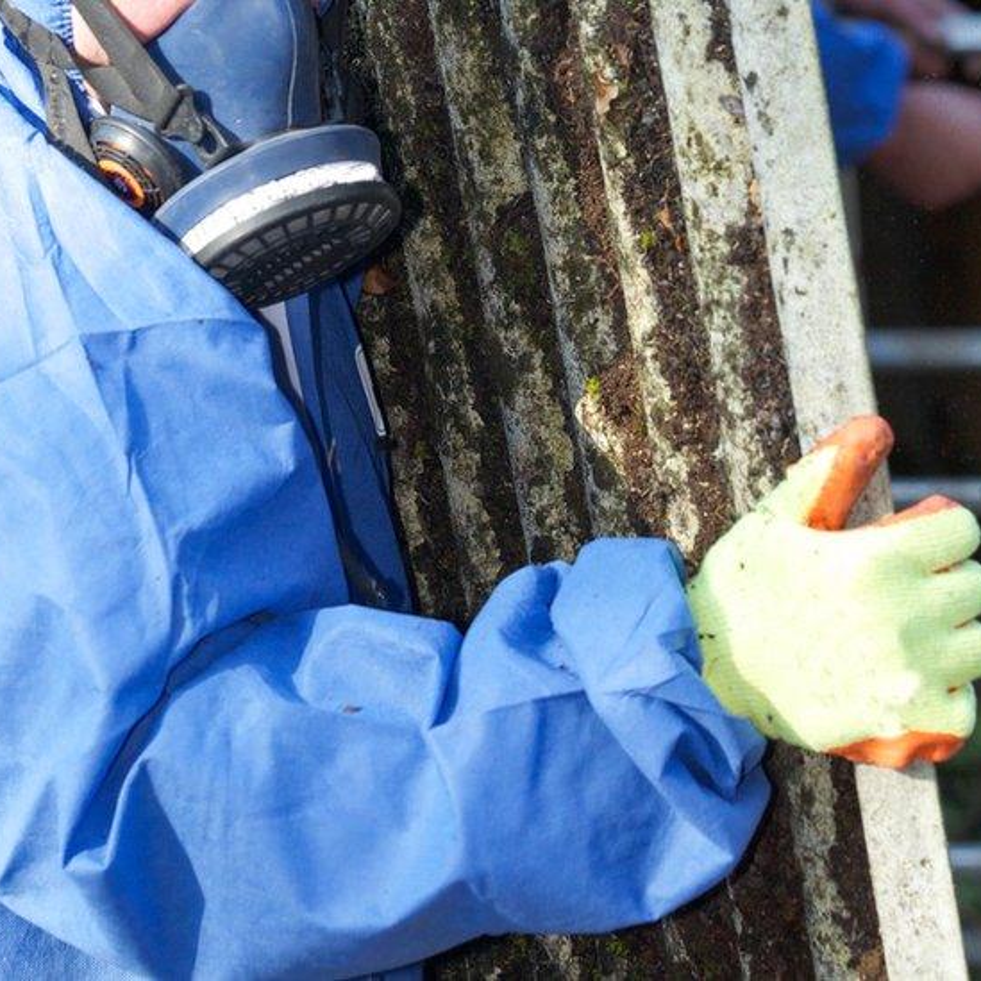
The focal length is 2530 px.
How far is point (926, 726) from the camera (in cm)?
101.9
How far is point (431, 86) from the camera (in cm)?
132.1
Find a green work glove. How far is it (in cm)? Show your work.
Pixel: (847, 613)
Edge pixels: (787, 474), (915, 760)
Apparent size = √((915 - 787)² + (760 - 474)²) = 313 px
True size ≈ 12.7 cm
Distance from the camera = focal length × true size / apparent size = 2530 × 12.7 / 313 = 102.7 cm
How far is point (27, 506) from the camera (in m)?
1.036
